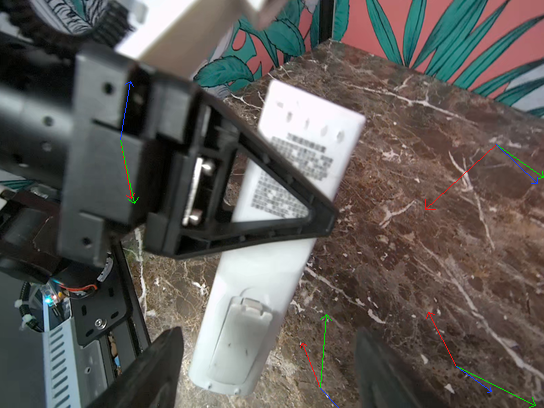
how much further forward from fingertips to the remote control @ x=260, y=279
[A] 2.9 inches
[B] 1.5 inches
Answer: [B] 1.5 inches
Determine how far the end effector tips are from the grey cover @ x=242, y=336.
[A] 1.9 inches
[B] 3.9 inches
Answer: [A] 1.9 inches
